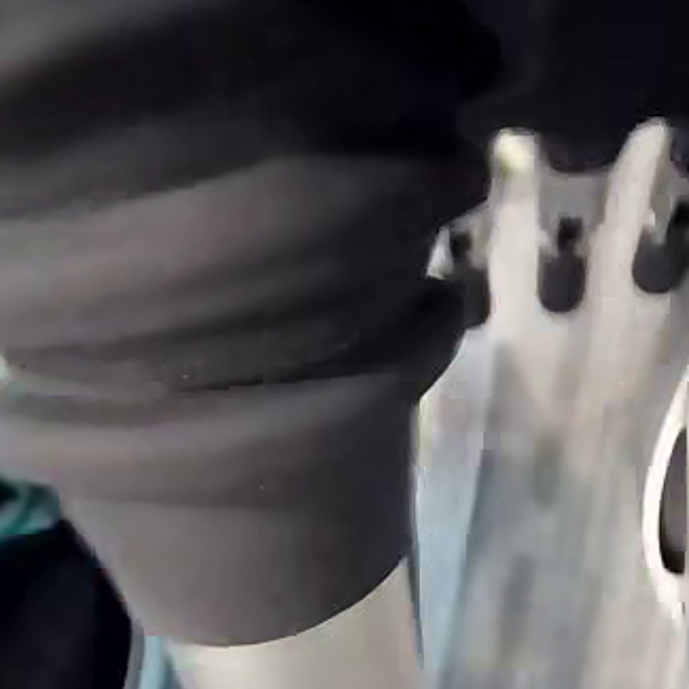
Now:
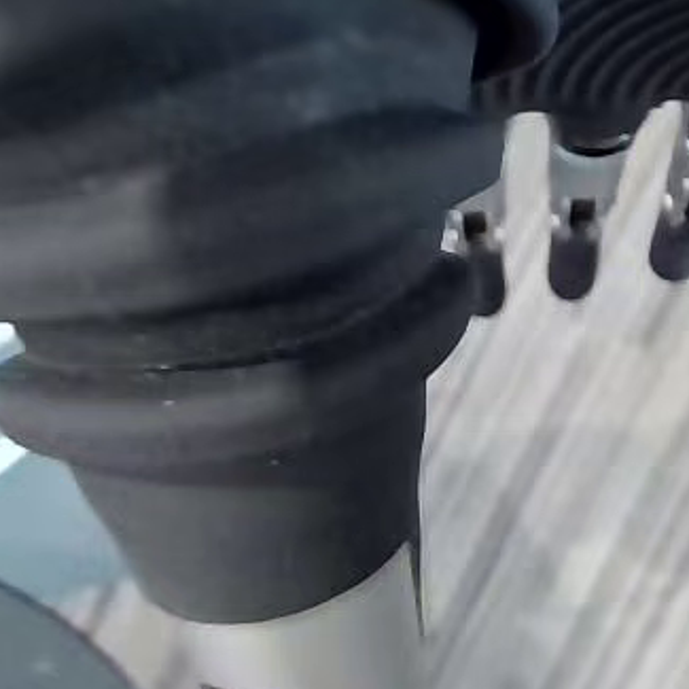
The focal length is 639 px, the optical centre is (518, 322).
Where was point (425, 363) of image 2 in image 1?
on the gripper
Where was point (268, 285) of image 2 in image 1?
on the gripper
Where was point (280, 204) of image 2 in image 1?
on the gripper
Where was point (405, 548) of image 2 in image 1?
on the gripper
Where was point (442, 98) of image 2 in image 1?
on the gripper
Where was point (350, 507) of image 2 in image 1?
on the gripper
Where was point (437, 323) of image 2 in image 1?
on the gripper
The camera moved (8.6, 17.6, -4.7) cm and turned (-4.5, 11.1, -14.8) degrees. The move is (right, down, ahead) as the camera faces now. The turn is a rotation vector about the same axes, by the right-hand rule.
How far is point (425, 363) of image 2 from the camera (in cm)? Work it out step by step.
In image 1: it moves with the camera, so can't triangulate
Estimated depth ≈ 6.7 cm
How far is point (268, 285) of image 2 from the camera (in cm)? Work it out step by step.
In image 1: it moves with the camera, so can't triangulate
Estimated depth ≈ 5.4 cm
